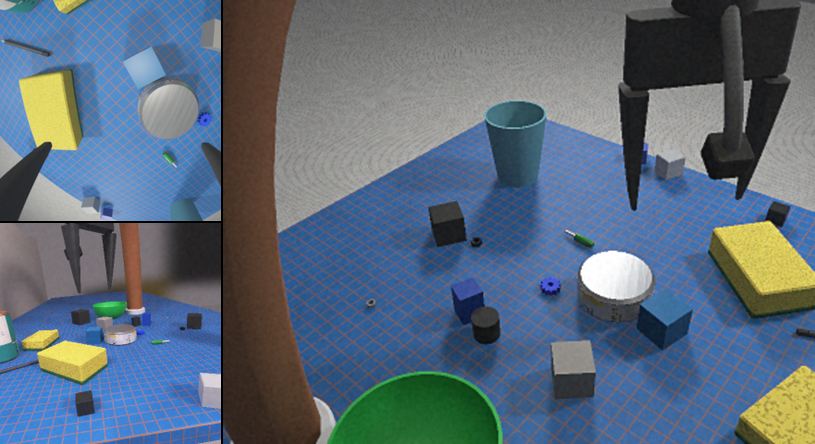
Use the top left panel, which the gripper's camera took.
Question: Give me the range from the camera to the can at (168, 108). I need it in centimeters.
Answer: 18.3

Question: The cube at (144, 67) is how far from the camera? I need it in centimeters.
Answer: 16.6

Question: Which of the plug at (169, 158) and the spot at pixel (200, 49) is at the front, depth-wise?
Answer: spot at pixel (200, 49)

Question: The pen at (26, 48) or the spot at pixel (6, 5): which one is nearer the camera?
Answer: spot at pixel (6, 5)

